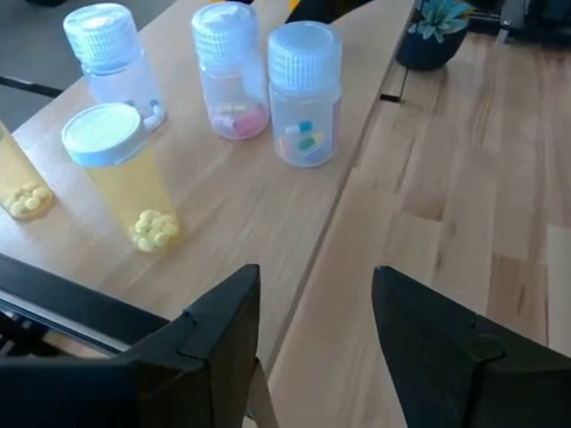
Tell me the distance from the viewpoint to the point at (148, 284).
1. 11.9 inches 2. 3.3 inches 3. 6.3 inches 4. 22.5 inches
3
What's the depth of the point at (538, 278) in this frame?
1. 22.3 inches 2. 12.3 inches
2
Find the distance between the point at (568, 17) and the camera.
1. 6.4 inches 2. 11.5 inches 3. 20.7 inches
3
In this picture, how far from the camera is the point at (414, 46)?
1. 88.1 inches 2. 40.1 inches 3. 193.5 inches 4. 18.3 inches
4
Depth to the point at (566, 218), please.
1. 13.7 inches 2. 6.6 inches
1
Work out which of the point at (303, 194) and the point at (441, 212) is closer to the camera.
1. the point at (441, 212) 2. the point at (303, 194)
2
